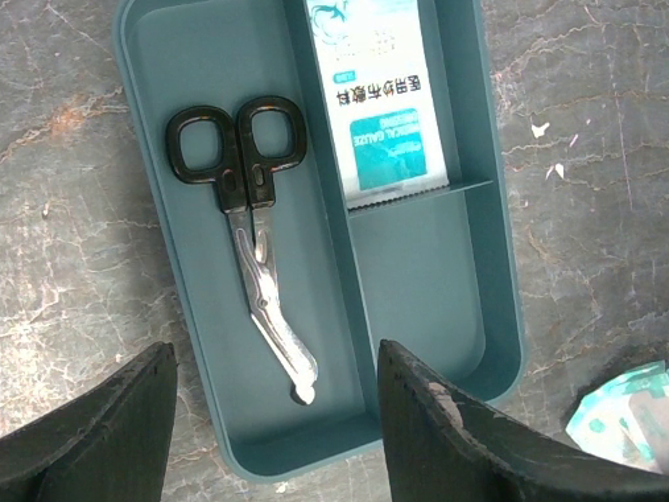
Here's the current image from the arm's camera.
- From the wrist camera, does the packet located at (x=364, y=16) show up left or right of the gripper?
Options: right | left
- right
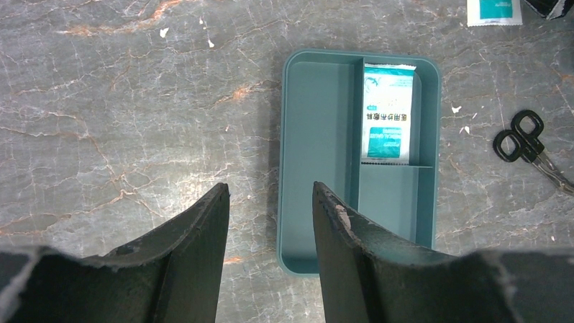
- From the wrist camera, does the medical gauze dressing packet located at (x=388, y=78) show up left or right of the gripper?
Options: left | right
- right
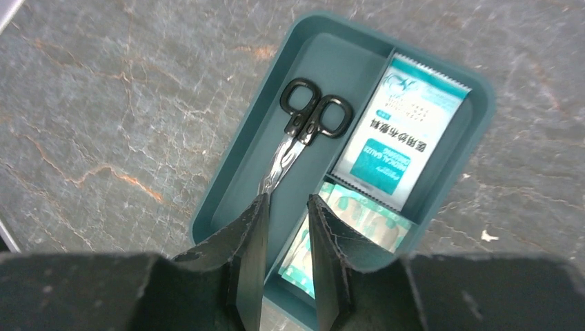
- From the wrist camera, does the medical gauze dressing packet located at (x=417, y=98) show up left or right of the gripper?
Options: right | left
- right
